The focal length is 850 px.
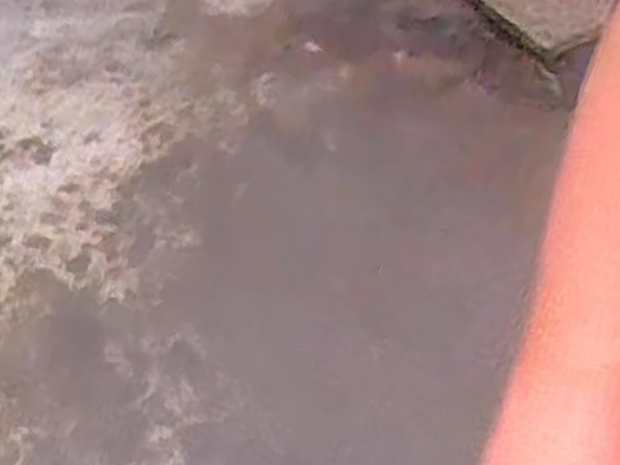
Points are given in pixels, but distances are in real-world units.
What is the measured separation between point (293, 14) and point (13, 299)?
2.591ft

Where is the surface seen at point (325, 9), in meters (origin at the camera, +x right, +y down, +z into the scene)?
(0.025, -0.369, 1.474)

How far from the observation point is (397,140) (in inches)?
42.90

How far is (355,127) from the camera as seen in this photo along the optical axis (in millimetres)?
1124

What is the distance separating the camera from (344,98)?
1.139 m

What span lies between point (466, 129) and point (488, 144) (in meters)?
0.032

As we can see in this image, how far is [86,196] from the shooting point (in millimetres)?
1006

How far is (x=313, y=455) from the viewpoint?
754 millimetres

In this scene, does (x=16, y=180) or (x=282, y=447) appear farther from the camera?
(x=16, y=180)

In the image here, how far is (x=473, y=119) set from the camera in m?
1.083

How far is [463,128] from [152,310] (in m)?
0.437

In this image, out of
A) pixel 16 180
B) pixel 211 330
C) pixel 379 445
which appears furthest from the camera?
pixel 16 180

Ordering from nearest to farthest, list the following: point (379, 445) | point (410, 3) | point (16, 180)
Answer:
point (379, 445), point (16, 180), point (410, 3)

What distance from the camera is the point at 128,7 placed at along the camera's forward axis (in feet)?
4.366

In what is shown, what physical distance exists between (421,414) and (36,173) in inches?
22.16

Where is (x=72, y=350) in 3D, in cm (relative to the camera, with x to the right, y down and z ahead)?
(-24.3, 12.1, 85.5)

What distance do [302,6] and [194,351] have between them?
821 mm

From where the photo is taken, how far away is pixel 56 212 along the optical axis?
98.8 centimetres

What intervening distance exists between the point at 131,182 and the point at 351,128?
0.295 metres

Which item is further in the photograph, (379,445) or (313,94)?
(313,94)

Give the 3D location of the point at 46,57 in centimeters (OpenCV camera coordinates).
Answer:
(-35.8, -23.5, 118.5)

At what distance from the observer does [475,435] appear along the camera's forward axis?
74.4cm
